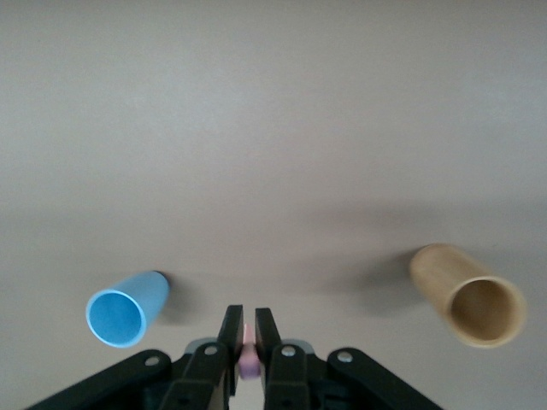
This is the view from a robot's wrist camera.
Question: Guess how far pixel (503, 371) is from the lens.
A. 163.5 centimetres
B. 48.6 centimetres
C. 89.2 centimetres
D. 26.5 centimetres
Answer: B

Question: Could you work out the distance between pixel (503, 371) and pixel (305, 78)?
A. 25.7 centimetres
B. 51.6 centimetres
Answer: B

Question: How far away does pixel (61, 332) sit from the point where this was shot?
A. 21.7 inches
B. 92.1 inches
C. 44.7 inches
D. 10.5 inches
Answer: A

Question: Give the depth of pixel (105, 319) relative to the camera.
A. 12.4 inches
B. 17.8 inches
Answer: B

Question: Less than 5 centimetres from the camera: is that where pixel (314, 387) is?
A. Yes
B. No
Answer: B

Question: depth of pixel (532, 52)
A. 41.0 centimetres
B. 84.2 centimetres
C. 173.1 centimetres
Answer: A

